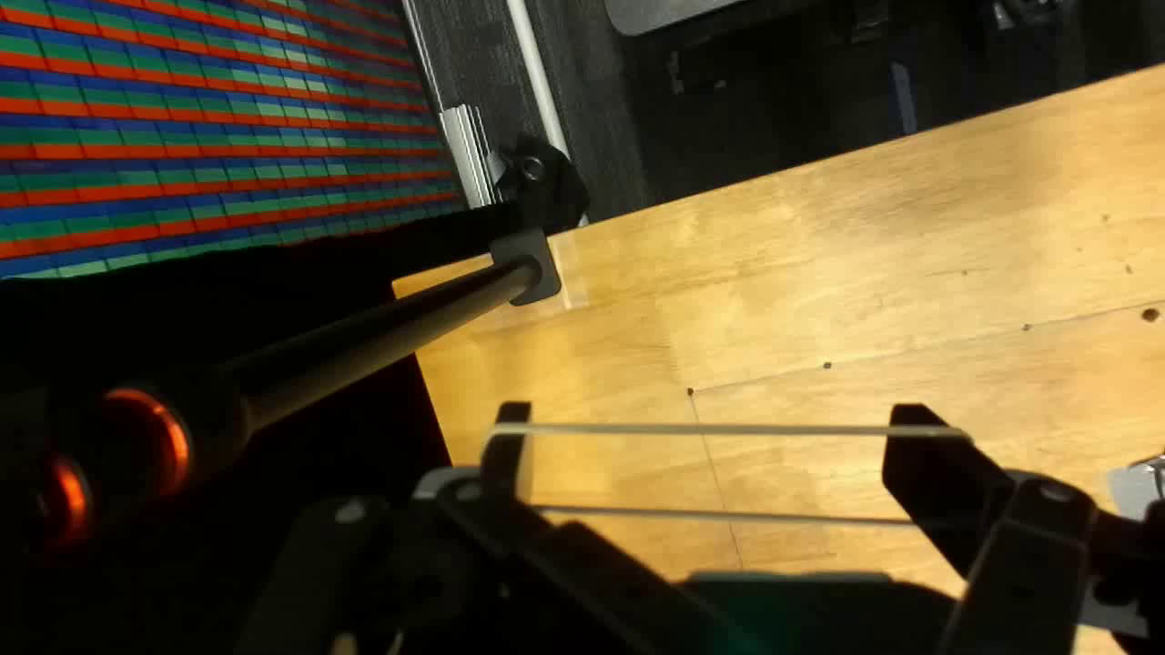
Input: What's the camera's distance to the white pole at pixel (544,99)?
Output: 49.1 inches
